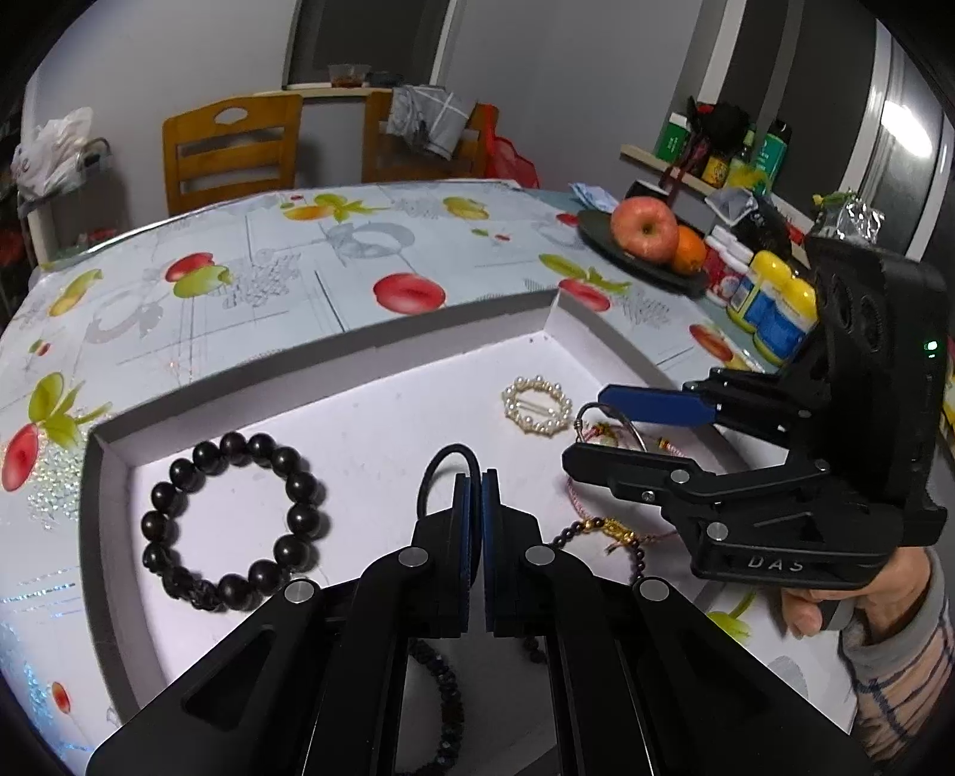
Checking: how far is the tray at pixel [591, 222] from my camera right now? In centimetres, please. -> 43.7 cm
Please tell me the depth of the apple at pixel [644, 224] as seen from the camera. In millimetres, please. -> 359 mm
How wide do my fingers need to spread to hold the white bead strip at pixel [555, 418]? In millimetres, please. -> 42 mm
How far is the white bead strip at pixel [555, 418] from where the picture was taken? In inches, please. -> 8.1 in
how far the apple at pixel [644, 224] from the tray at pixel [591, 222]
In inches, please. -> 3.7 in
